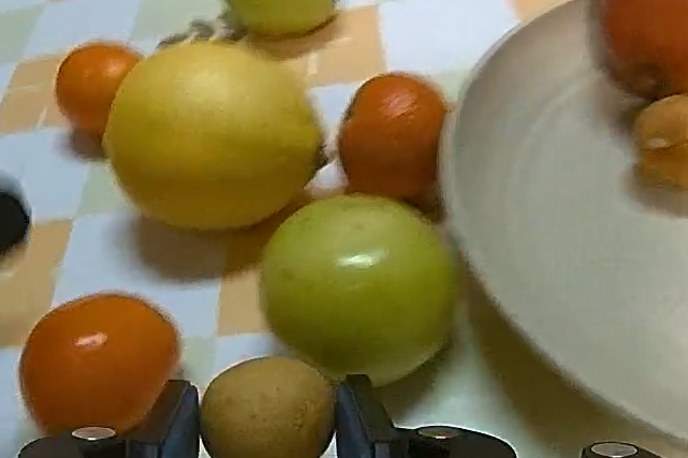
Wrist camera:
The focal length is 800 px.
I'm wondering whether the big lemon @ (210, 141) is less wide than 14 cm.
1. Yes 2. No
1.

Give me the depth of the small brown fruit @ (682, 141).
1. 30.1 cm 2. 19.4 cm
2.

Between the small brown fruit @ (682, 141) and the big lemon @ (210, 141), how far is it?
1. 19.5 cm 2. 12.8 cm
2.

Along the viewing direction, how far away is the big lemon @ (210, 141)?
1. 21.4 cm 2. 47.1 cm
1.

